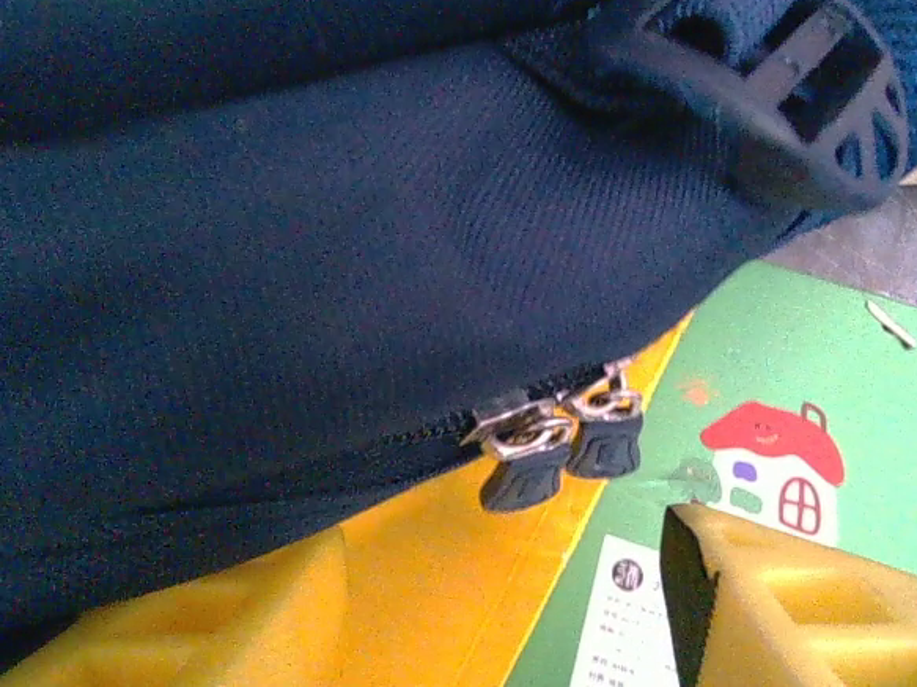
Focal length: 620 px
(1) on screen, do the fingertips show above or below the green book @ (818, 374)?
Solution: The fingertips appear below the green book @ (818, 374) in the 2D image.
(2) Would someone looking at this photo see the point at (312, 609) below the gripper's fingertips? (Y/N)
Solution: Y.
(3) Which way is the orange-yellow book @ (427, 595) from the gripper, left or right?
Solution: For the orange-yellow book @ (427, 595), it's left.
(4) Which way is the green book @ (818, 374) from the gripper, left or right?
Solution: For the green book @ (818, 374), it's right.
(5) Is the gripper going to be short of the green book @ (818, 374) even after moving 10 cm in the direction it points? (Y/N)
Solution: N
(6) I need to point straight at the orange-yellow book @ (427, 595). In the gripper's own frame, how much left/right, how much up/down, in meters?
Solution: Go 0.016 m left and 0.037 m down.
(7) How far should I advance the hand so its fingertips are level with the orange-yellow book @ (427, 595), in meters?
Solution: Around 0.021 m to go.
